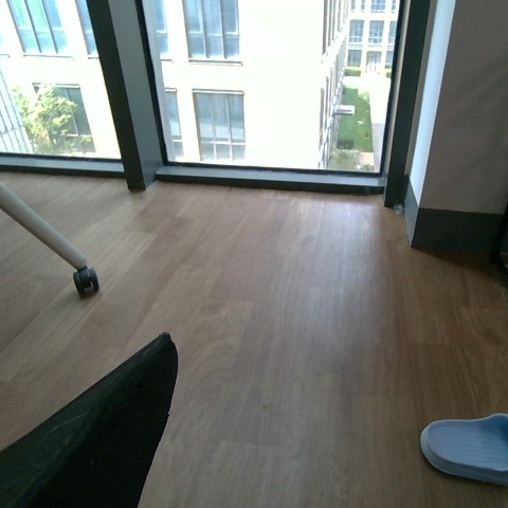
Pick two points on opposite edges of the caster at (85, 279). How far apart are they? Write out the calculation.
True span ≈ 5.9 cm
Edge pixels: (81, 269), (91, 294)
Apparent span = √((91 - 81)² + (294 - 269)²) = 27 px
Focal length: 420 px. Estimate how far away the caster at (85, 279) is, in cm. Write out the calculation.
Distance from the camera = focal length × true span / apparent span = 420 × 5.9 / 27 = 91.8 cm
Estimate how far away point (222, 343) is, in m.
0.78
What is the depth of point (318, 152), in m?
1.56
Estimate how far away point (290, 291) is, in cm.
92.5
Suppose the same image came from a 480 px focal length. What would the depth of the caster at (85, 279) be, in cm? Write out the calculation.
Distance from the camera = focal length × true span / apparent span = 480 × 5.9 / 27 = 104.9 cm
